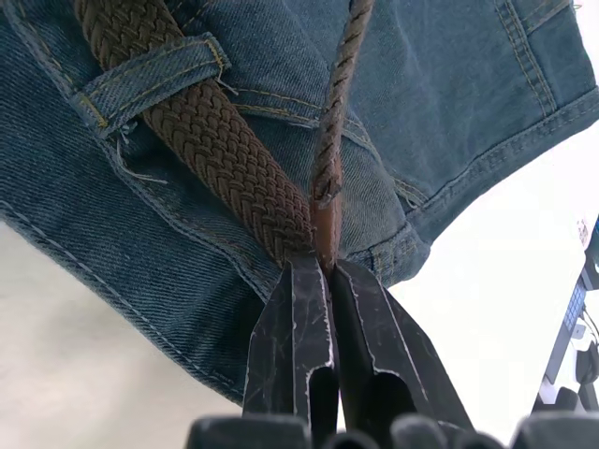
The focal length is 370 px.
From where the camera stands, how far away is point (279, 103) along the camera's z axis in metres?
0.124

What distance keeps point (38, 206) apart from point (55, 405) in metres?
0.061

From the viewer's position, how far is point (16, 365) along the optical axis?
0.102 m

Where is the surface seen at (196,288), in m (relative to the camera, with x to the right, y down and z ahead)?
(-0.032, 0.020, 0.112)

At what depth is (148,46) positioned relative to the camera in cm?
9.8

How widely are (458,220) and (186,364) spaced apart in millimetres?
187

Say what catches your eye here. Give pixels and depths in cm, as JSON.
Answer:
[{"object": "braided belt", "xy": [211, 130], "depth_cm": 10.4}]

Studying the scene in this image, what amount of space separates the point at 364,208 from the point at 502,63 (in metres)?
0.140

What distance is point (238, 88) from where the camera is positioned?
11.7 cm

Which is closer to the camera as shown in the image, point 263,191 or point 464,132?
point 263,191

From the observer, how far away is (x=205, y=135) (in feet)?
0.341

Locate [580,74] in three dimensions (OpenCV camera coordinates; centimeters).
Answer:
(17.0, -9.0, 21.9)

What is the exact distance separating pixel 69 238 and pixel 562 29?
27.4cm

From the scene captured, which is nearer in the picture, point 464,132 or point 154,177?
point 154,177

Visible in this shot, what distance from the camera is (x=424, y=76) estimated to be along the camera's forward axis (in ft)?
0.632

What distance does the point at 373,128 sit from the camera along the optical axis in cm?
17.5

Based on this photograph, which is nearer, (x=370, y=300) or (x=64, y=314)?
(x=370, y=300)

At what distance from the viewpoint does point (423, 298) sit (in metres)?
0.213
